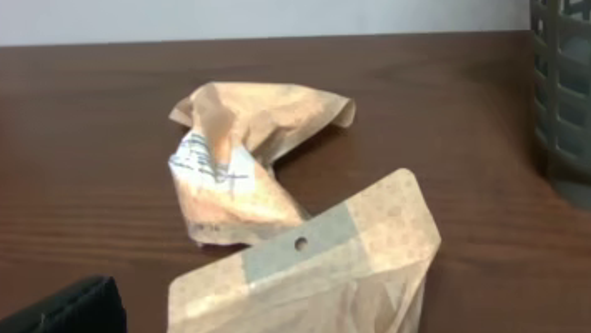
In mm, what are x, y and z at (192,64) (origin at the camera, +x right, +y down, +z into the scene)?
(-109, -112, 601)

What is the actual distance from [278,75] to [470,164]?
236 mm

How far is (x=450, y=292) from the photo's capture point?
30.2 centimetres

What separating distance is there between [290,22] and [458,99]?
24.1 centimetres

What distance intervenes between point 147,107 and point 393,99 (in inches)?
9.09

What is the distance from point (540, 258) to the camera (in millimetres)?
309

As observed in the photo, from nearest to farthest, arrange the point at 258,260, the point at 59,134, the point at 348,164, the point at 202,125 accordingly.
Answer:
the point at 258,260
the point at 202,125
the point at 348,164
the point at 59,134

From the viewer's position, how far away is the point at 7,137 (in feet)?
1.71

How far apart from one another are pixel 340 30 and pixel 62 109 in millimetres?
298

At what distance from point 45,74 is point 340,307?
50.1cm

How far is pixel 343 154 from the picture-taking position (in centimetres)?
42.4

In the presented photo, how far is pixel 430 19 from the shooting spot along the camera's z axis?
588mm

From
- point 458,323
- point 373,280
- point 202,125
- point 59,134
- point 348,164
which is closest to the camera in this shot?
point 373,280

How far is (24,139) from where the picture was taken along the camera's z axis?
1.683 ft

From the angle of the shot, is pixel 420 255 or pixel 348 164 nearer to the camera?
pixel 420 255

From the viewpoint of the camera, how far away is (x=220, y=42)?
64.2 cm

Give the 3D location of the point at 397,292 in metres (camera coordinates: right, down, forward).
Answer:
(0.047, 0.057, 0.249)

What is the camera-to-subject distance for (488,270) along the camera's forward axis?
1.013ft

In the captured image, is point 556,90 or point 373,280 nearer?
point 373,280

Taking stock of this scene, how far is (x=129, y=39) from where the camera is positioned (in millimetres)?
673

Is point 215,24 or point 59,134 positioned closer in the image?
point 59,134

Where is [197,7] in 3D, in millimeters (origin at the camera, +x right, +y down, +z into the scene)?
(-111, -184, 632)

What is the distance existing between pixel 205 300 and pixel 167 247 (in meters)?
0.07
